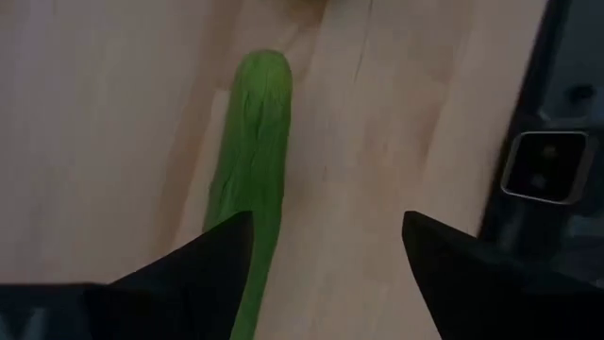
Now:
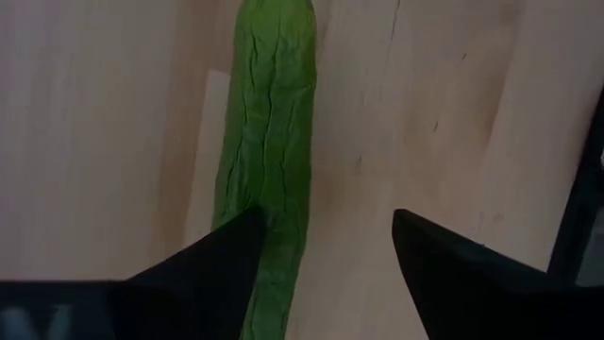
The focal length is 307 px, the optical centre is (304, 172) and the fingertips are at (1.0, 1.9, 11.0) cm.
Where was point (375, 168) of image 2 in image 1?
[337, 175]
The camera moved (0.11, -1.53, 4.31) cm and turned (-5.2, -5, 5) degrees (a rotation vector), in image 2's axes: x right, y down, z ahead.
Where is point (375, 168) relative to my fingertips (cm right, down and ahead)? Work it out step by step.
Match in image 1: (337, 175)
Lens distortion: small
Without the rotation = (337, 175) rotated by (5.2, 5, -5) degrees = (363, 143)
Disparity in y = 143 - 168 = -25 px
Pixels from centre = 143 - 172 = -29 px
Depth = (focal length * move down - pixels from centre * move ahead) / disparity = (307 * (-1.53) - (-29) * 4.31) / (-25) = (-469.71 - (-124.99)) / (-25) = -344.72 / (-25) = 13.8 cm
Right of the camera = (x - centre x) * depth / focal length = (375 - 304) * 13.8 / 307 = 3.2 cm
Down from the camera = (y - centre y) * depth / focal length = (168 - 172) * 13.8 / 307 = -0.2 cm
From the fingertips = (right, down, depth) - fingertips = (3.2, -0.2, 13.8) - (1.0, 1.9, 11.0) = (2.2, -2.1, 2.8) cm
Between the fingers? no
